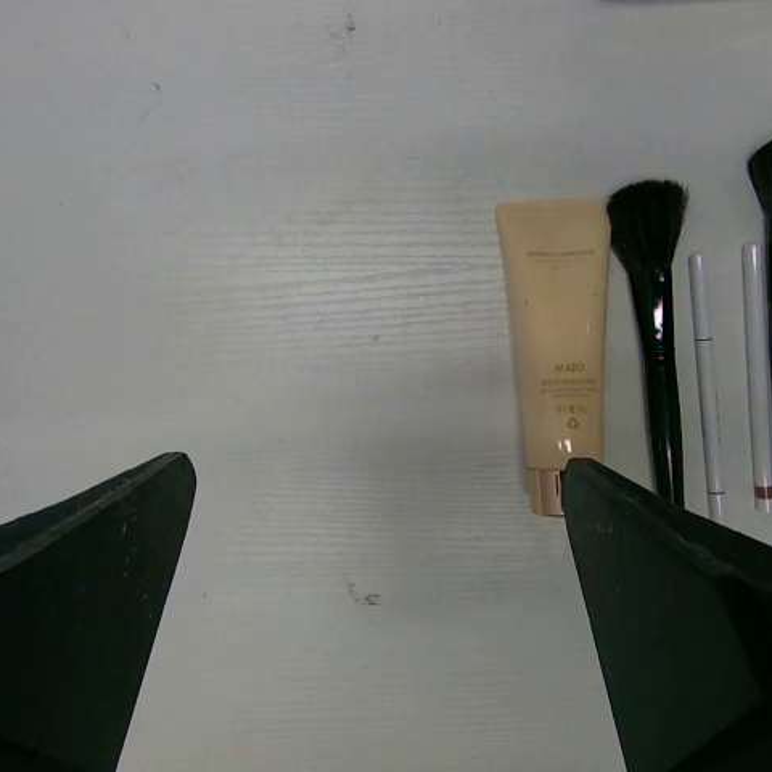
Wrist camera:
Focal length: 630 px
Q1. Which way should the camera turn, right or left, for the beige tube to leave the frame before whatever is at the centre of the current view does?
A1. left

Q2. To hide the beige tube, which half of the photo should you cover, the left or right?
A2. right

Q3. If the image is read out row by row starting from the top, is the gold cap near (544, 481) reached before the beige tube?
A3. no

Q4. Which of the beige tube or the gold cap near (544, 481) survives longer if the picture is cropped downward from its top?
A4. the gold cap

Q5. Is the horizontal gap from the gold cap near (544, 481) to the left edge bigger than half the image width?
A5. yes

